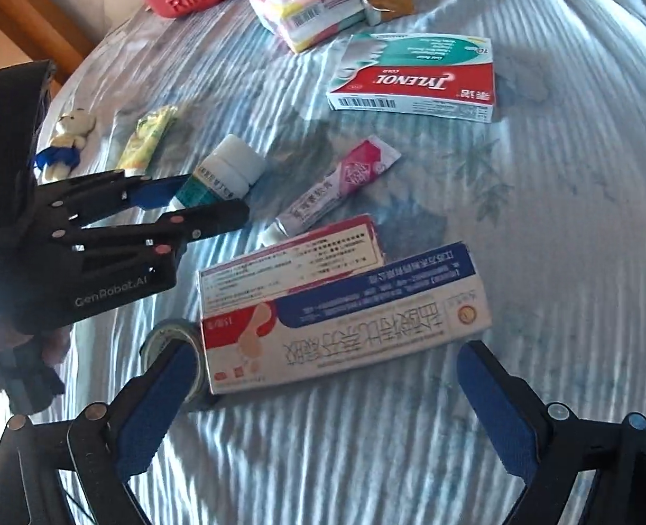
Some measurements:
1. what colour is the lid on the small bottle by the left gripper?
The lid is white.
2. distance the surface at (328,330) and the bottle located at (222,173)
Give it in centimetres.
10.9
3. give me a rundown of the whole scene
Several medicine-style boxes, a couple of small tubes and a small bottle are spread over a wrinkled, light blue-grey patterned cloth. A black gripper reaches in from the left, with two more black jaws with blue pads at the bottom edge. A small figurine in blue sits near the upper left, and a roll that looks like tape is partly hidden by the boxes in the middle.
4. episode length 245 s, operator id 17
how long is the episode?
The episode is 245 s long.
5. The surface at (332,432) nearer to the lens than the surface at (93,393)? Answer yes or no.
yes
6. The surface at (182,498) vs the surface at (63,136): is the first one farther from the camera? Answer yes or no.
no
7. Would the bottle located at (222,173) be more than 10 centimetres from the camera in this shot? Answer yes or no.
yes
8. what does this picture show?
It shows black grippers with blue pads over a cloth-covered surface scattered with medicine-style boxes, tubes and a small bottle.
